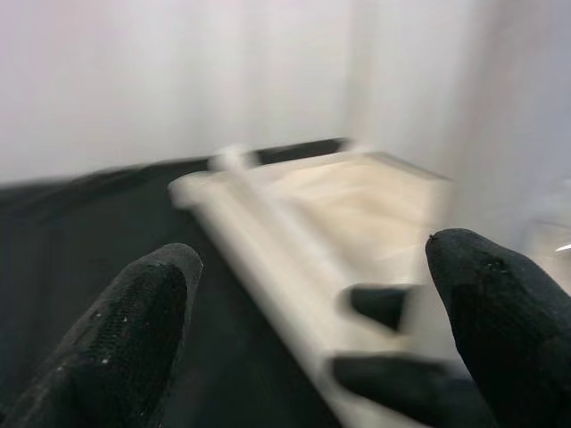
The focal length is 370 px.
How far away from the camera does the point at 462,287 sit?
0.255ft

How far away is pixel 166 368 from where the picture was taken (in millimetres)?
73

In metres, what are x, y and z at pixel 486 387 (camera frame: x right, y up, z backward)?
(0.039, -0.034, -0.071)

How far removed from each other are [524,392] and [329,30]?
82.9 centimetres

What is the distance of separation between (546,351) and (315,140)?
82.2 centimetres

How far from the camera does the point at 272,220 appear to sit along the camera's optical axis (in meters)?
0.445

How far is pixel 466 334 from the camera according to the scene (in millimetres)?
77

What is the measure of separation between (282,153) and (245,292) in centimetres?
47.3

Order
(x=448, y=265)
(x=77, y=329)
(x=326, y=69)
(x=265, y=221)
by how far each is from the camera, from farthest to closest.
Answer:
(x=326, y=69)
(x=265, y=221)
(x=448, y=265)
(x=77, y=329)

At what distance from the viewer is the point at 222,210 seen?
50.2 cm

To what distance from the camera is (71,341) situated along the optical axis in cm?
6.0

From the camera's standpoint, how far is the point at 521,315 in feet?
0.206

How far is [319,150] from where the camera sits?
2.655 feet

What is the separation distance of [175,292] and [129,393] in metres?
0.023

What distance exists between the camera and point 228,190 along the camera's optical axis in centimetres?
53.4

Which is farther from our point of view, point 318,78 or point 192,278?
point 318,78

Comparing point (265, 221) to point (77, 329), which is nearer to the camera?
point (77, 329)

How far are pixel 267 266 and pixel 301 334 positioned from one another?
0.095 m

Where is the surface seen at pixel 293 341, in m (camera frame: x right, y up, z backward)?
(0.005, -0.115, -0.327)

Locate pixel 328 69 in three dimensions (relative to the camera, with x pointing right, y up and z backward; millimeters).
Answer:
(90, 320, -803)

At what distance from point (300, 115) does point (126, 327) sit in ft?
2.621

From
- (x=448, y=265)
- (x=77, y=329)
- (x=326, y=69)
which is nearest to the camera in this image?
(x=77, y=329)

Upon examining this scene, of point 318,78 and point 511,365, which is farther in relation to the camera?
point 318,78
